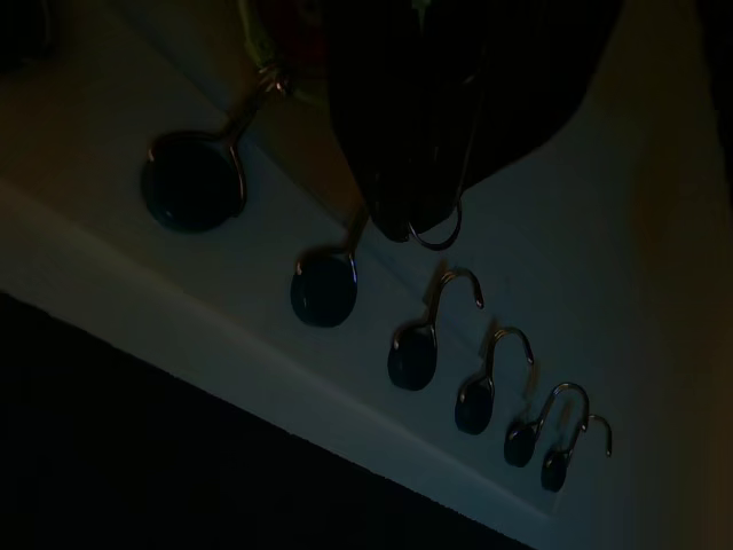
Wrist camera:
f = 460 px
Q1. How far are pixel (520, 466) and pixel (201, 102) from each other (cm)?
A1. Somewhere around 18.5 centimetres.

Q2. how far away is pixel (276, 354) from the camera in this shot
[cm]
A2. Somewhere near 11.7 centimetres.

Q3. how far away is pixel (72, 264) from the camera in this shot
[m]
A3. 0.087 metres from the camera.

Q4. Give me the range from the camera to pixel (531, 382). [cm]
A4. Roughly 19.8 centimetres.

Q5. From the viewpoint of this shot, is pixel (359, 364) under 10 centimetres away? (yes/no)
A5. No

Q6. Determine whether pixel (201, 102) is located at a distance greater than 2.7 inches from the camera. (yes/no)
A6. Yes

